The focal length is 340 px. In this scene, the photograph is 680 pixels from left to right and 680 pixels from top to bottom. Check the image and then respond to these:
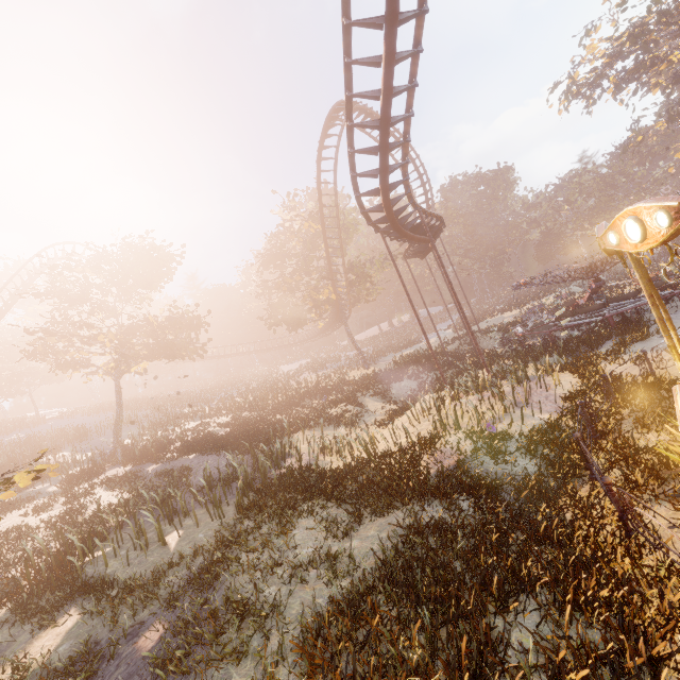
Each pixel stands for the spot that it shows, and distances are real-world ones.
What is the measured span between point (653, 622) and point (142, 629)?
8.47m

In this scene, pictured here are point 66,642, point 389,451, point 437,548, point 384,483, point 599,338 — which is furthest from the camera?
point 599,338

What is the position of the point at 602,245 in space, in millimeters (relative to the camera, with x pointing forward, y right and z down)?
(5965, 4613, -1650)

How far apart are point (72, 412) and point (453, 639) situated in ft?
177

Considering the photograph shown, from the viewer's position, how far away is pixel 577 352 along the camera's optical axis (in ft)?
59.8

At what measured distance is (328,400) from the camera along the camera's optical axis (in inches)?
1118

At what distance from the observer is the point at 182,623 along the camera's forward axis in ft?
19.5

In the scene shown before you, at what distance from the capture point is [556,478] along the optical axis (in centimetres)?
859

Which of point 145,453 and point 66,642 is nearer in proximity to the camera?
point 66,642

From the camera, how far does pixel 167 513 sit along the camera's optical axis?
11117 mm

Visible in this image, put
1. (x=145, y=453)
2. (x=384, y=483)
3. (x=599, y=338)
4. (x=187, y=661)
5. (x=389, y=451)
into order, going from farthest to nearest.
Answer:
(x=145, y=453)
(x=599, y=338)
(x=389, y=451)
(x=384, y=483)
(x=187, y=661)

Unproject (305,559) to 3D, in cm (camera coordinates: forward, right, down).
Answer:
(753, -76, 486)

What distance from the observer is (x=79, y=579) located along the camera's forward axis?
9266 mm

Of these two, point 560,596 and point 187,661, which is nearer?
point 560,596

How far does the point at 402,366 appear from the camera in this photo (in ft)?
90.3

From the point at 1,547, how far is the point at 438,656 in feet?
56.2

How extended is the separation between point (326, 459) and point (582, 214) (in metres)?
81.9

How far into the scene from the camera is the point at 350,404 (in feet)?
75.1

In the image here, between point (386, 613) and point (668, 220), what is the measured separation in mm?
6580

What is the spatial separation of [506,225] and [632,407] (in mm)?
71428

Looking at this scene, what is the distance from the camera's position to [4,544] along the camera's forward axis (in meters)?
12.5

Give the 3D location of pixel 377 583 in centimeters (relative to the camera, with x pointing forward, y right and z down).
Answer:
(630, 70, 452)
